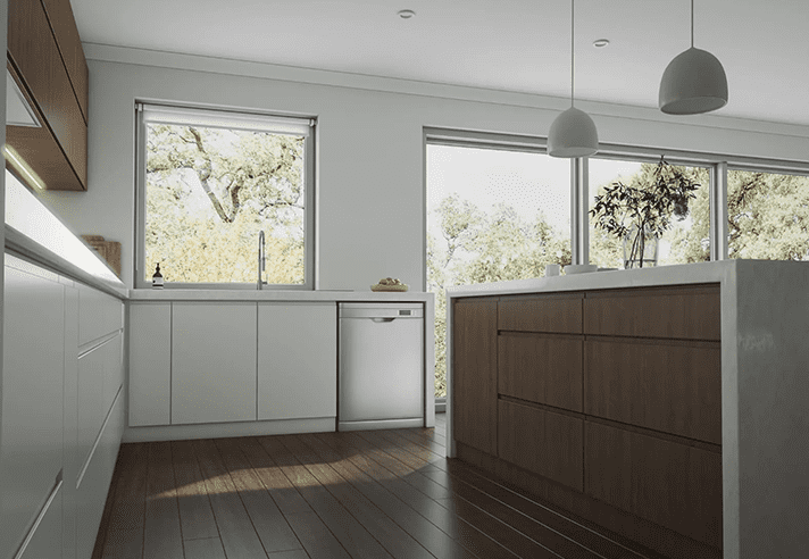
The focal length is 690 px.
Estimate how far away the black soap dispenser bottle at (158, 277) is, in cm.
459.0
